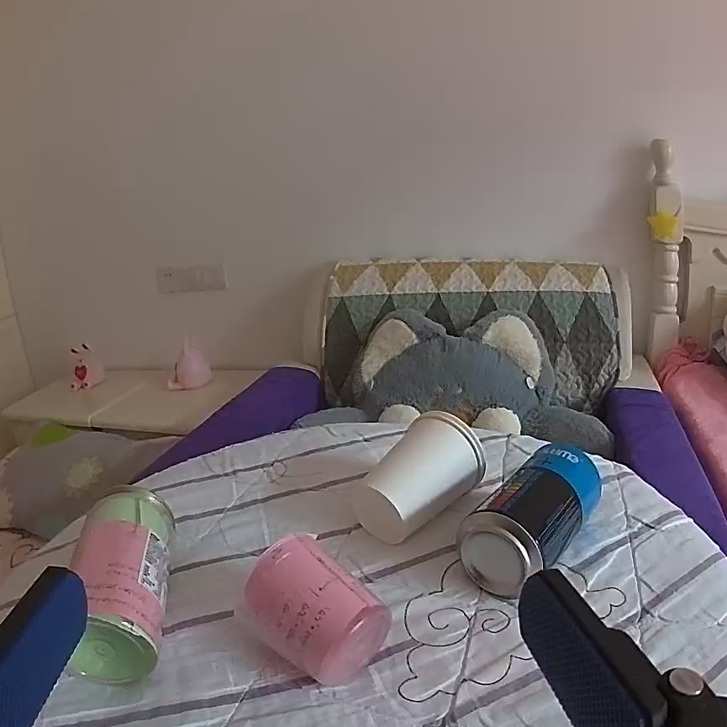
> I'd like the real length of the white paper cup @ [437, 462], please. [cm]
10.9 centimetres
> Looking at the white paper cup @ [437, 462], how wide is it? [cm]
6.0 centimetres
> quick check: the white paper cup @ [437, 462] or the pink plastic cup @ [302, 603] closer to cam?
The pink plastic cup
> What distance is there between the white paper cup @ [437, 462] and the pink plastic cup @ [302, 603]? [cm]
16.6 centimetres
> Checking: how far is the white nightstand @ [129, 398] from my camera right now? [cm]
148.0 centimetres
